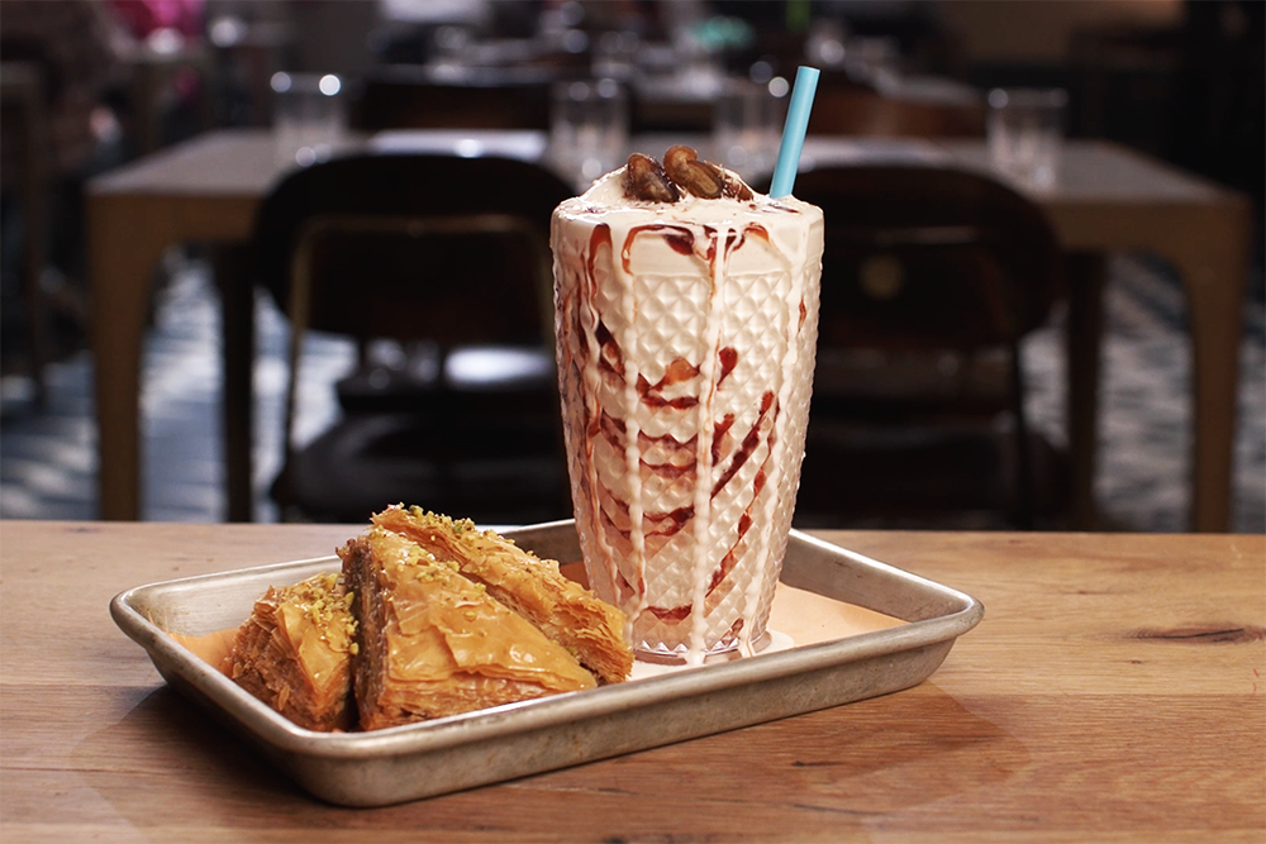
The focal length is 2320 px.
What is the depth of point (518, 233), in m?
2.13
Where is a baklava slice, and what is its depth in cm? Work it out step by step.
Location: (524, 586)
Opposite edges: (395, 505), (631, 657)
Apparent size = √((631 − 395)² + (657 − 505)²) = 281 px
Physical size ≈ 10.0 cm
Distance = focal length × physical size ÷ apparent size = 2320 × 10.0 ÷ 281 = 82.6 cm
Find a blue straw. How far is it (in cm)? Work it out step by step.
Location: (794, 130)
Opposite edges: (777, 198), (809, 67)
Apparent size = √((809 − 777)² + (198 − 67)²) = 135 px
Physical size ≈ 5.1 cm
Distance = focal length × physical size ÷ apparent size = 2320 × 5.1 ÷ 135 = 87.6 cm
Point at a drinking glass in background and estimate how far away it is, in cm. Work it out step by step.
Location: (589, 128)
Opposite edges: (581, 185), (595, 80)
Apparent size = √((595 − 581)² + (185 − 80)²) = 106 px
Physical size ≈ 11.4 cm
Distance = focal length × physical size ÷ apparent size = 2320 × 11.4 ÷ 106 = 249.5 cm
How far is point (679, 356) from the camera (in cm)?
85.1
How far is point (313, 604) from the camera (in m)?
0.82
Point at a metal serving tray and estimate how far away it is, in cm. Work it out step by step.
Location: (572, 711)
Opposite edges: (174, 686), (946, 654)
Apparent size = √((946 − 174)² + (686 − 654)²) = 773 px
Physical size ≈ 27.0 cm
Distance = focal length × physical size ÷ apparent size = 2320 × 27.0 ÷ 773 = 81.0 cm
